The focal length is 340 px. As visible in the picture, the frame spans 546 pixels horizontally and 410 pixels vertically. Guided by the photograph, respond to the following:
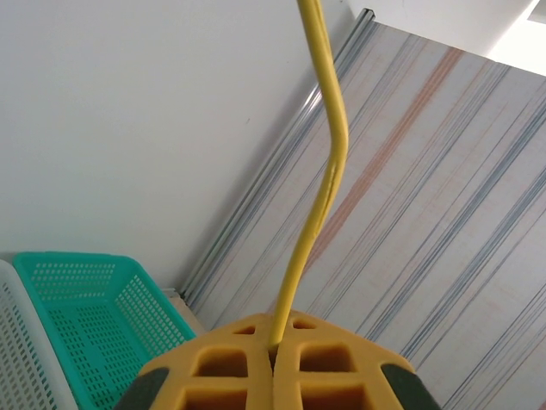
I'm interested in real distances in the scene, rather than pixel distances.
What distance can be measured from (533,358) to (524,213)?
10.67 inches

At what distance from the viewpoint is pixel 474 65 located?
761 millimetres

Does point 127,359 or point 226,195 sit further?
point 226,195

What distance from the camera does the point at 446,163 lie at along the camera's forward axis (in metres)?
0.75

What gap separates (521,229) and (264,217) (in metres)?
0.59

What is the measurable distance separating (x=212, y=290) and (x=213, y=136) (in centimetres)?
45.5

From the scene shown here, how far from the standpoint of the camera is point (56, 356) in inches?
17.72

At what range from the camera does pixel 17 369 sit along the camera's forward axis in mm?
450

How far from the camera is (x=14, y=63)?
49.0 centimetres

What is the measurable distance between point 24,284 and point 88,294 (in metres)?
0.21

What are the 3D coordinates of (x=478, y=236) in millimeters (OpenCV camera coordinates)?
(426, 65, 697)

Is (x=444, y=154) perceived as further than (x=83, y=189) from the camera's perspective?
Yes

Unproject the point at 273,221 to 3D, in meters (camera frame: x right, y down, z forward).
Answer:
(0.001, 0.047, 0.939)

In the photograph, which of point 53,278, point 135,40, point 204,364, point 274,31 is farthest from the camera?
point 274,31

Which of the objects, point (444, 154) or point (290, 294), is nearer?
point (290, 294)

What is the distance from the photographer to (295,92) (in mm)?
970

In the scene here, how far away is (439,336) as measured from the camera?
0.70 metres

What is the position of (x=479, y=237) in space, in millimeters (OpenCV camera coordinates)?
(427, 67, 695)

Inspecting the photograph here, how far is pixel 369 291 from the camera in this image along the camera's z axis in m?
0.78

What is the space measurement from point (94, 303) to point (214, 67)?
22.90 inches

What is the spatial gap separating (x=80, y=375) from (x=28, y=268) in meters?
0.21

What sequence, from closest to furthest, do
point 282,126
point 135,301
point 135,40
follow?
point 135,40 → point 135,301 → point 282,126

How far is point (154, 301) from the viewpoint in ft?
2.37
